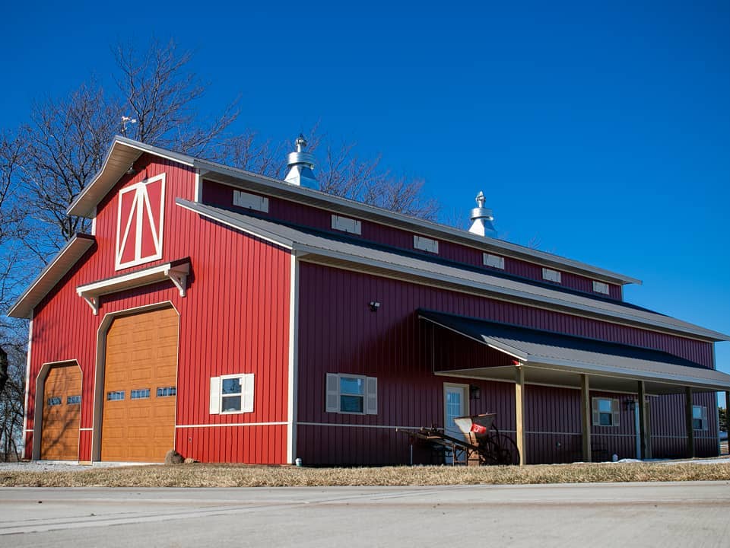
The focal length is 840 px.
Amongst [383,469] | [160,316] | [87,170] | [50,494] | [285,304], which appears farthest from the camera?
[87,170]

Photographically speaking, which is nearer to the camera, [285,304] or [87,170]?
[285,304]

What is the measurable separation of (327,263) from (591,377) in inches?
391

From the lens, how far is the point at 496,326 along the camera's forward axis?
2372 centimetres

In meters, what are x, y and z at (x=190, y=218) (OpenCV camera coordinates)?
(-4.50, -1.44, 21.51)

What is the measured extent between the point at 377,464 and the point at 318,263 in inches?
196

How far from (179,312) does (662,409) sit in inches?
729

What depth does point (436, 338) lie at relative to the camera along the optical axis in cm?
2191

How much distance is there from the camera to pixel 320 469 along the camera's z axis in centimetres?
1580

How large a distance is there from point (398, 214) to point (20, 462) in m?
13.6

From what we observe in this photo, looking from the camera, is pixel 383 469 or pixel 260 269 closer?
pixel 383 469

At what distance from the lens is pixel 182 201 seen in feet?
70.4

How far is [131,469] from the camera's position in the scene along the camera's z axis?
54.8 feet

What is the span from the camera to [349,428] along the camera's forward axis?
766 inches

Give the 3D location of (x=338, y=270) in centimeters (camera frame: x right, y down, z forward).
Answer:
(-62, -8, 1988)

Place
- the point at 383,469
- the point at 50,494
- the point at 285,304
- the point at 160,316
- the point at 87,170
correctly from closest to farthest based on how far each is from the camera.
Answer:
the point at 50,494 < the point at 383,469 < the point at 285,304 < the point at 160,316 < the point at 87,170

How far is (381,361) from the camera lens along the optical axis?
20621mm

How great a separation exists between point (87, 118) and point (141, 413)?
18494 mm

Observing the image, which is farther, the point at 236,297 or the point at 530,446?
the point at 530,446

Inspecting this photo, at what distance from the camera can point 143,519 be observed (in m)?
6.88

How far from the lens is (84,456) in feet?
77.4

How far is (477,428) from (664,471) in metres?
7.63

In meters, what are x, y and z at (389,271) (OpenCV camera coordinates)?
(0.62, -0.07, 20.91)
